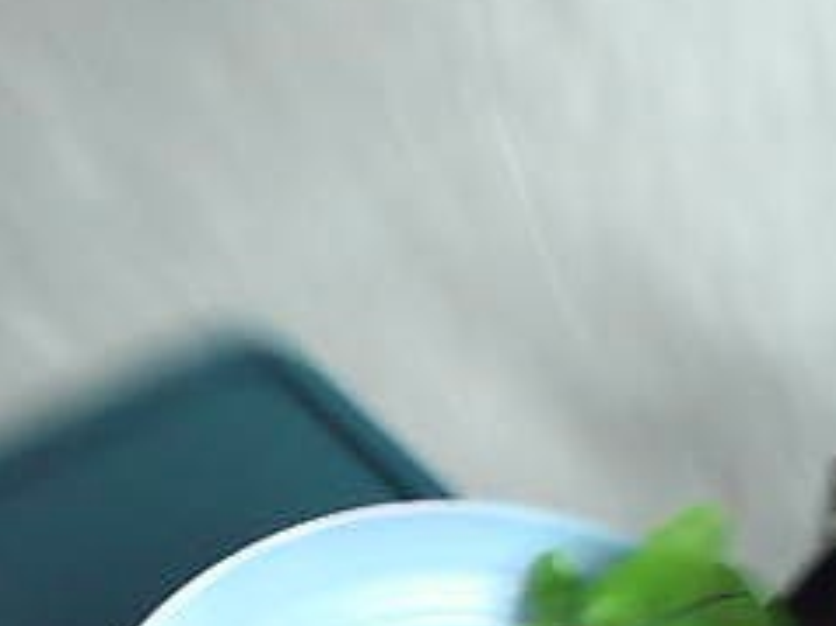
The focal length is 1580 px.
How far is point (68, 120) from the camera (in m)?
0.614
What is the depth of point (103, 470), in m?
0.504
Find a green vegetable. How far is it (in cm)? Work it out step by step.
Pixel: (673, 596)
Opposite edges: (530, 570), (757, 588)
Apparent span = sqrt((757 - 530)^2 + (588 - 570)^2) = 228 px
Real span: about 6.9 cm
Distance = focal length * real span / apparent span = 1580 * 6.9 / 228 = 47.8 cm
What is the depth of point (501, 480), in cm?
55.7
